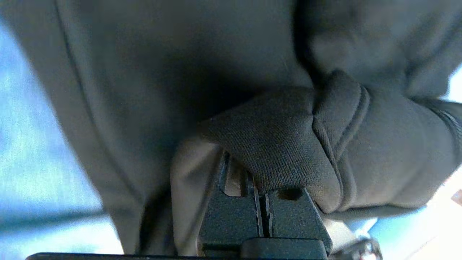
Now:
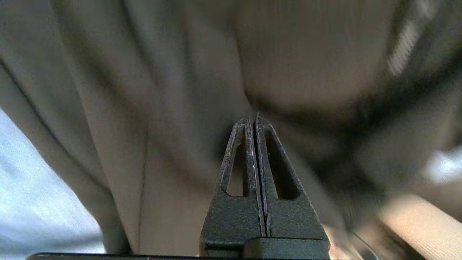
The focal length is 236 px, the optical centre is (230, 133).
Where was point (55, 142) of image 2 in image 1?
[81, 116]
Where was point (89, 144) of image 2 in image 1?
[119, 124]
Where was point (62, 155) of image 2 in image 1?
[83, 130]
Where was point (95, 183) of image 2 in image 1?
[114, 163]
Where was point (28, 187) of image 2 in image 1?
[23, 158]
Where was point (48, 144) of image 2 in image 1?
[71, 117]
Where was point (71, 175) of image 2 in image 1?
[84, 151]
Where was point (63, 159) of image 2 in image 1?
[81, 135]
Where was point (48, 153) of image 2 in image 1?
[66, 126]
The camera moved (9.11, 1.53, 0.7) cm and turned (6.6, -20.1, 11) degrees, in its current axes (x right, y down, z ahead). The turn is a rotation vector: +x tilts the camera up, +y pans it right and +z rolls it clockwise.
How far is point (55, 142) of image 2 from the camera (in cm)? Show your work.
In image 1: (81, 116)
Lens distortion: small
With the camera's turn undone = (81, 116) rotated by (-6.6, 20.1, -11) degrees = (180, 161)
Shift in x = 180 − 55 = 125 px
Pixels from centre = 180 − 230 = -50 px
Depth = (focal length × move right − pixels from centre × move ahead) ÷ shift = (236 × 9.11 − (-50) × 0.7) ÷ 125 = (2149.96 − (-35)) ÷ 125 = 2184.96 ÷ 125 = 17.5 cm
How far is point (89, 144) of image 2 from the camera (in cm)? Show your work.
In image 1: (119, 124)
Lens distortion: small
With the camera's turn undone = (119, 124) rotated by (-6.6, 20.1, -11) degrees = (211, 163)
Shift in x = 211 − 89 = 122 px
Pixels from centre = 211 − 230 = -19 px
Depth = (focal length × move right − pixels from centre × move ahead) ÷ shift = (236 × 9.11 − (-19) × 0.7) ÷ 122 = (2149.96 − (-13.3)) ÷ 122 = 2163.26 ÷ 122 = 17.7 cm
